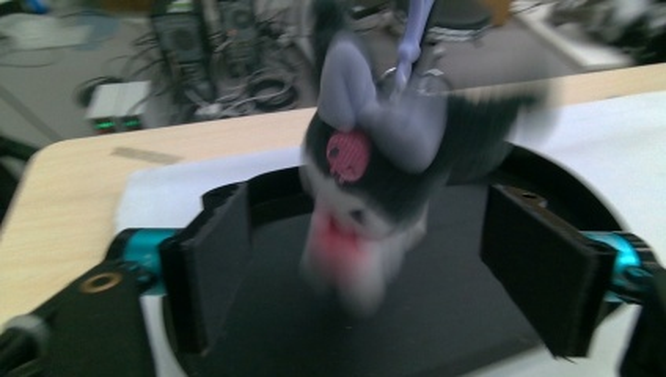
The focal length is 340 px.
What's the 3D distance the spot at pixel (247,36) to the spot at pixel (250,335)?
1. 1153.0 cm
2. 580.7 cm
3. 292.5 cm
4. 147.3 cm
4
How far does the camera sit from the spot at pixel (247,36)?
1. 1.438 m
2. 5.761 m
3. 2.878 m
1
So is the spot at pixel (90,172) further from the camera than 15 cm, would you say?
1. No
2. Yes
2
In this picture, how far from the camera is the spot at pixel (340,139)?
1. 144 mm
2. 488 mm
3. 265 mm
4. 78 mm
1
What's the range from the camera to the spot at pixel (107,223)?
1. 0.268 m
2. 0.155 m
1
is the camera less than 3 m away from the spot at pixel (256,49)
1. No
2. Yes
2
